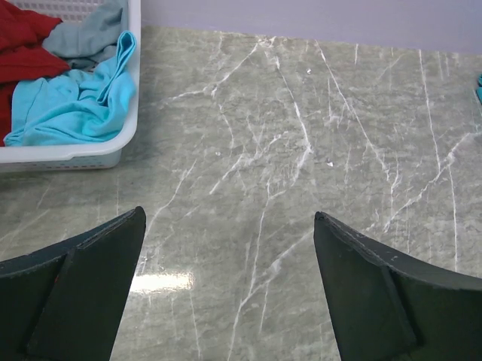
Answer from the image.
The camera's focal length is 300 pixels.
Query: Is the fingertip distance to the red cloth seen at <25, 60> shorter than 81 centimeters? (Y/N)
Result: Y
